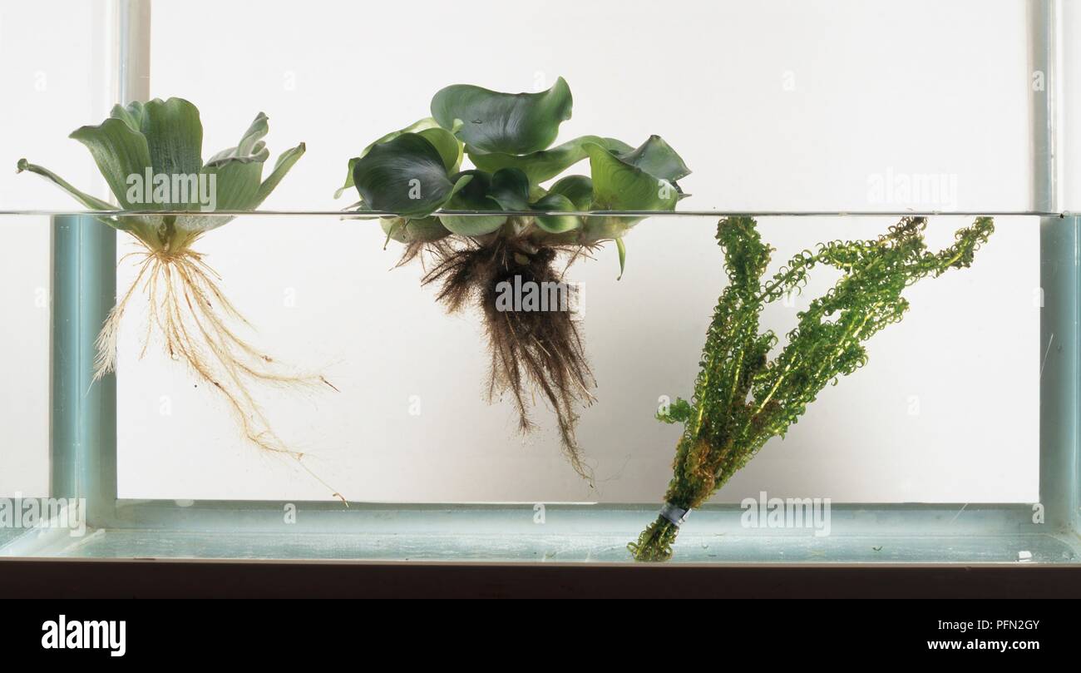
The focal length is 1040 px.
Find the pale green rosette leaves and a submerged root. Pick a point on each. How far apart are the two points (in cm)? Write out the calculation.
Pale green rosette leaves: pixel (175, 164), depth: about 51.8 cm
Submerged root: pixel (202, 340), depth: about 51.6 cm
Gap in the image plane: about 8.9 cm
Depth gap = 51.8 - 51.6 = 0.2 cm
Distance = sqrt(gap in the image plane^2 + depth gap^2) = sqrt(8.9^2 + 0.2^2) = 8.9 cm
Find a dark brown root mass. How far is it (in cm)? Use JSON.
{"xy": [521, 329], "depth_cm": 51.3}
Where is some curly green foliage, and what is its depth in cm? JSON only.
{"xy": [807, 357], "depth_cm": 50.4}
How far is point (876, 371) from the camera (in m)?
0.506
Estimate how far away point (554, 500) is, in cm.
50.4
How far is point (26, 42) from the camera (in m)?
0.614
